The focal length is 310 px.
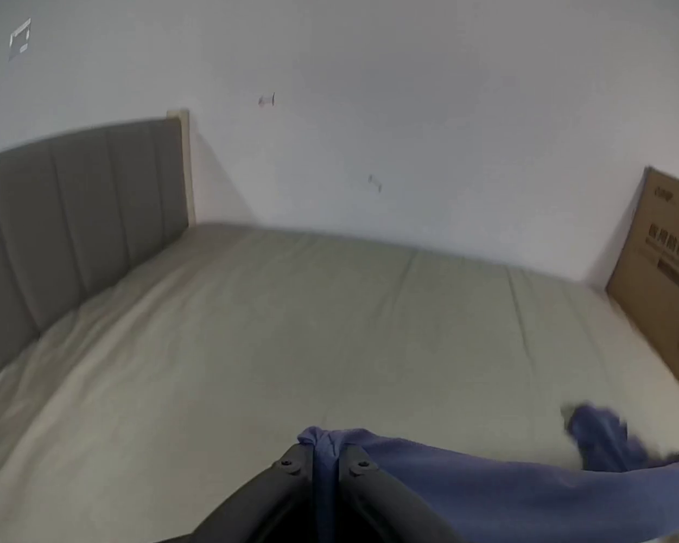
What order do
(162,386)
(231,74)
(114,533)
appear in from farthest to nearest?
1. (231,74)
2. (162,386)
3. (114,533)

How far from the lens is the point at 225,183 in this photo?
3.036 feet

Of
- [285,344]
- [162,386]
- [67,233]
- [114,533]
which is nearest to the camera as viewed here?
[114,533]

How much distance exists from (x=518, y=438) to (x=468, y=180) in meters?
0.718

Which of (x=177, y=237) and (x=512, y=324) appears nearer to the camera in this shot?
(x=512, y=324)

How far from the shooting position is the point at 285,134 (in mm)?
839

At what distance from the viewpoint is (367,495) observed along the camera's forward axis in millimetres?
67

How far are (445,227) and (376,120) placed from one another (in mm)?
377

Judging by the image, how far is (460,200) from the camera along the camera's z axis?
0.864 m

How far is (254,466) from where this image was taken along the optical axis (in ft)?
0.850

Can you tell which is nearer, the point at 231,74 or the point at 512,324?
the point at 512,324

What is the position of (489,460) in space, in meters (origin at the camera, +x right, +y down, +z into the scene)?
(0.169, 0.201, 0.268)

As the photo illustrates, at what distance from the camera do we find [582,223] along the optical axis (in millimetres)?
825

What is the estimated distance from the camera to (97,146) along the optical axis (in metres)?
0.515

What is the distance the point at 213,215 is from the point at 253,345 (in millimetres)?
702

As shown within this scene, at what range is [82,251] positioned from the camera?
1.704ft

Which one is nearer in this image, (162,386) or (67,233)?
(162,386)

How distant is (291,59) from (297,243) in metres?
0.529

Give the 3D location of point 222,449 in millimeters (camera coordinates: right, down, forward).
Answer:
(-123, 184, 269)

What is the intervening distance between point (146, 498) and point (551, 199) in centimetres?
114.5

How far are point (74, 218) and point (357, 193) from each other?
74.1cm

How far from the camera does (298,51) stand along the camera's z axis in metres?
0.719

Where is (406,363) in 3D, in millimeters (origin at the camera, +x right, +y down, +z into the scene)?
(97, 131, 422)
